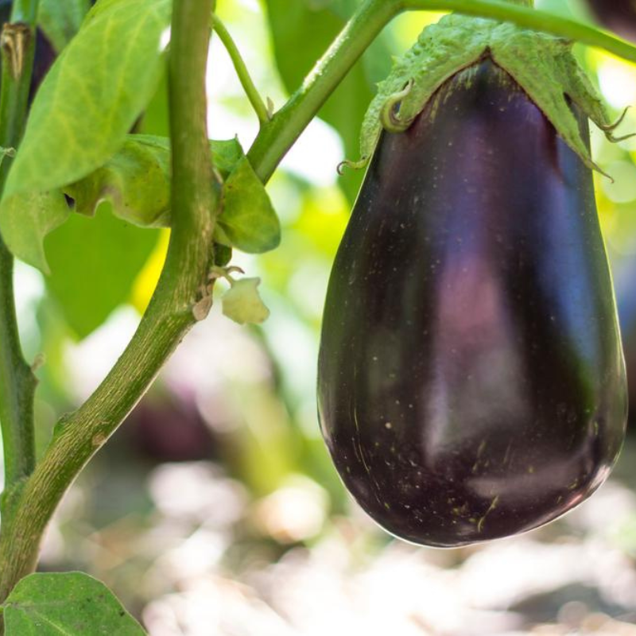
Determine the distance from the eggplant at (x=473, y=323) to the eggplant calyx at (x=510, y=55). Report lengths in cm.
9.4
depth of the eggplant at (x=473, y=323)
Report lengths in cm.
51.6
Find the distance between the eggplant calyx at (x=510, y=55) and the camera. Report lengths in cm.
54.4
